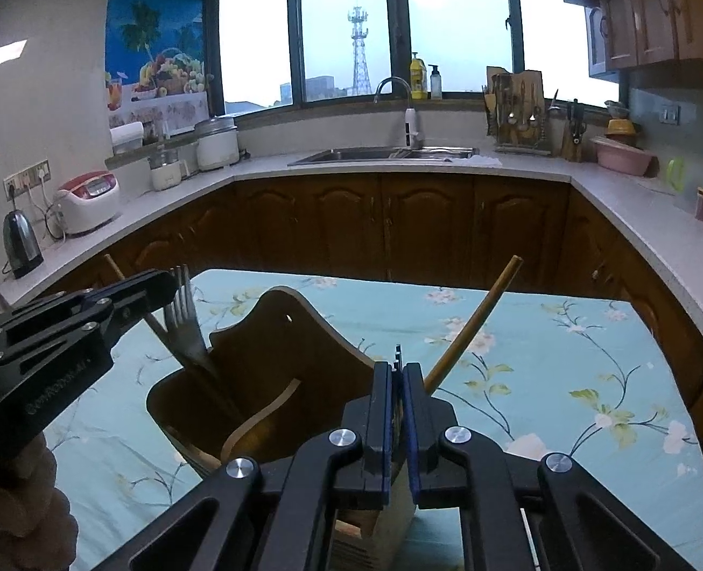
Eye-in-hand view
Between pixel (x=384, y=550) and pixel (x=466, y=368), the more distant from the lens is pixel (x=466, y=368).
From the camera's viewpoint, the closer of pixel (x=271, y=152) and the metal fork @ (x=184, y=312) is the metal fork @ (x=184, y=312).
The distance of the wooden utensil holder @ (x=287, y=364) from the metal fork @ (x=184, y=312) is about 7.4 centimeters.
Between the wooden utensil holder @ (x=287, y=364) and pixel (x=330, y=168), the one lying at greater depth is pixel (x=330, y=168).
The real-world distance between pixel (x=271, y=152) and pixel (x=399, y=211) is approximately 100.9 centimeters.
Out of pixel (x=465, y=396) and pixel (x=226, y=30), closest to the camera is pixel (x=465, y=396).
